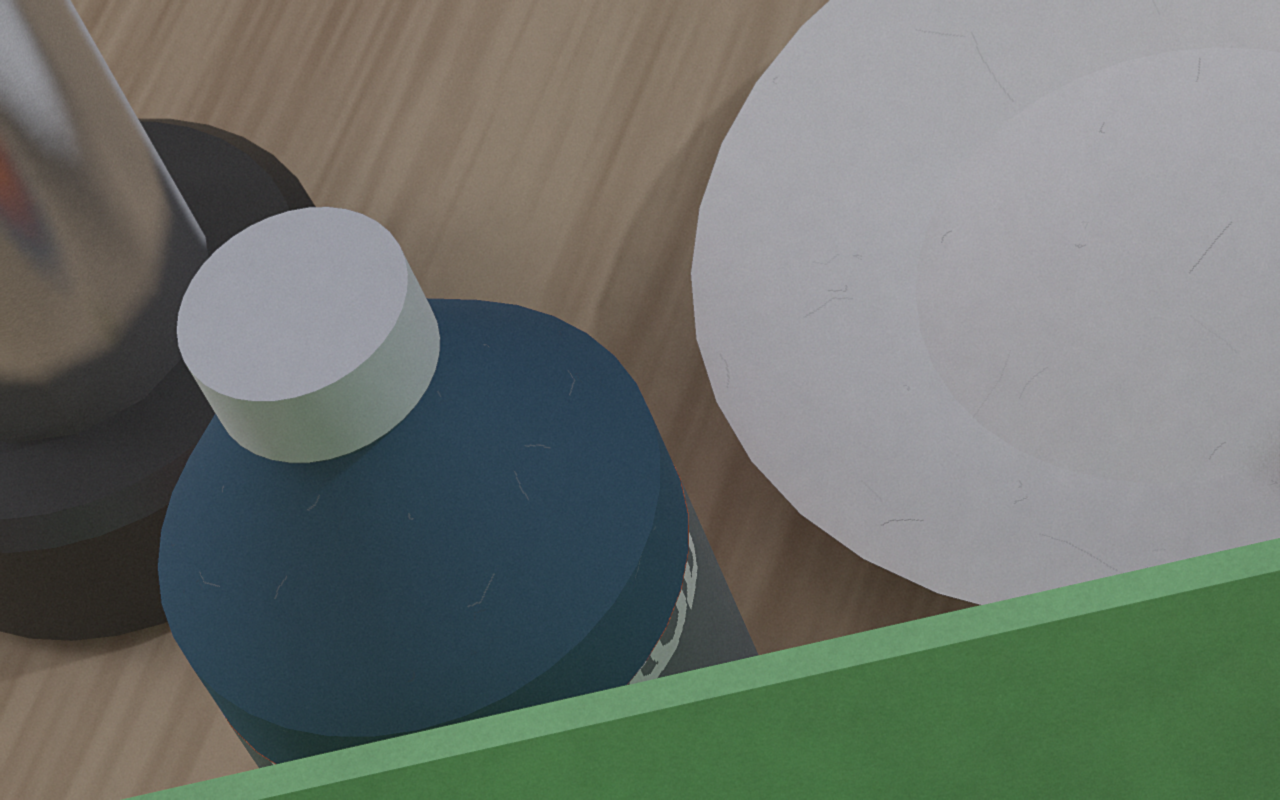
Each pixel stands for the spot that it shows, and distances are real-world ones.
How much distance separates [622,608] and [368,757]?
0.044m

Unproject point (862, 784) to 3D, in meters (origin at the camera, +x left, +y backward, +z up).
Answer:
(-0.028, -0.447, -0.048)

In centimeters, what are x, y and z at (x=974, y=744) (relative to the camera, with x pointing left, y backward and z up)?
(-4.1, -44.2, -4.2)

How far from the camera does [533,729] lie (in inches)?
17.04

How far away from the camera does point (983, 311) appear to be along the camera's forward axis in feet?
1.971

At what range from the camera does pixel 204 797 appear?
440 millimetres

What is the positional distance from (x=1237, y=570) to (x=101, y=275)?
22.5 centimetres

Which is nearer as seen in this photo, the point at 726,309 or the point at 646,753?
the point at 646,753

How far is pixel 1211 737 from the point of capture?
0.445 m

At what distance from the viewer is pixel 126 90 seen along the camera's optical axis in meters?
0.692

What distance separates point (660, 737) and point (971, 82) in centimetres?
22.1

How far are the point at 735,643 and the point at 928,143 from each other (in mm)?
147

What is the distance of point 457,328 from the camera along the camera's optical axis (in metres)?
0.463

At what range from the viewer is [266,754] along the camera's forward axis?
0.478 meters

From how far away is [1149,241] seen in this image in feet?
1.970

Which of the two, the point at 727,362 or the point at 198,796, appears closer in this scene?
the point at 198,796

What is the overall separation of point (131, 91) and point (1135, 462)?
0.731 feet

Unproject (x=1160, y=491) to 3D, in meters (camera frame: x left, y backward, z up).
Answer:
(-0.082, -0.569, -0.014)

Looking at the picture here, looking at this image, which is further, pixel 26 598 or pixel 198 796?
pixel 26 598

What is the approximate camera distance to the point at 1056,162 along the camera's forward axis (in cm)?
61.6

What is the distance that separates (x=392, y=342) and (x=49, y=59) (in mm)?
137
